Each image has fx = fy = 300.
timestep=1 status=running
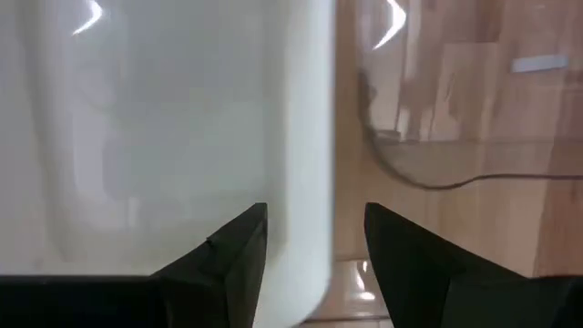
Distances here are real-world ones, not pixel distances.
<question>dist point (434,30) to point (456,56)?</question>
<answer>1.9 centimeters.</answer>
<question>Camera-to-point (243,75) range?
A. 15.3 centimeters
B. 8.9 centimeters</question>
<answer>A. 15.3 centimeters</answer>
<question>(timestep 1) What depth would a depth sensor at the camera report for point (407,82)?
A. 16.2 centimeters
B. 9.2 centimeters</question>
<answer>A. 16.2 centimeters</answer>
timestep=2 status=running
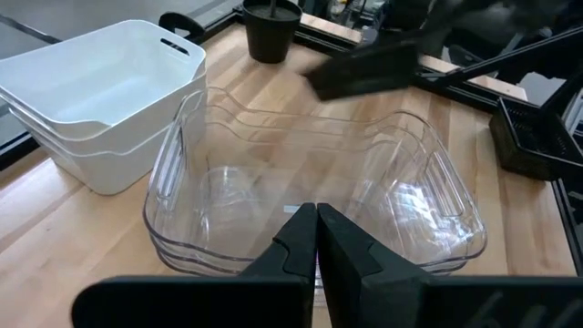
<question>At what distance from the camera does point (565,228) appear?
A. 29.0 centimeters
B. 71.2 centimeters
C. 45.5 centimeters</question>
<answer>C. 45.5 centimeters</answer>
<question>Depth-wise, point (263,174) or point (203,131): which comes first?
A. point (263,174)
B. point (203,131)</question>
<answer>B. point (203,131)</answer>
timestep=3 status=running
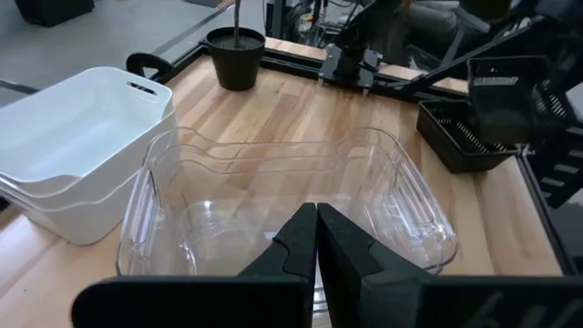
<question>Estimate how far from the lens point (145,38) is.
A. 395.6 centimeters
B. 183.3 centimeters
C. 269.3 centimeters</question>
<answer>C. 269.3 centimeters</answer>
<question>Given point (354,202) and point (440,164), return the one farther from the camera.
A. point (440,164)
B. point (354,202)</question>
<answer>A. point (440,164)</answer>
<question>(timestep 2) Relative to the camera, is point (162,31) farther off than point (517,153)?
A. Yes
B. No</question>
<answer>B. No</answer>
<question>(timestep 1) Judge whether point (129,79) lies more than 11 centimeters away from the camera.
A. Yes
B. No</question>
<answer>A. Yes</answer>
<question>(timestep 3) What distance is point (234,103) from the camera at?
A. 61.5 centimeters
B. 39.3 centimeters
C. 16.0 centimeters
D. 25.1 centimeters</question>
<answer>A. 61.5 centimeters</answer>
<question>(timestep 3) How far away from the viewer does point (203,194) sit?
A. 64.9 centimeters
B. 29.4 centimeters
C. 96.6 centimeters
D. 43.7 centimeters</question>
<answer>D. 43.7 centimeters</answer>
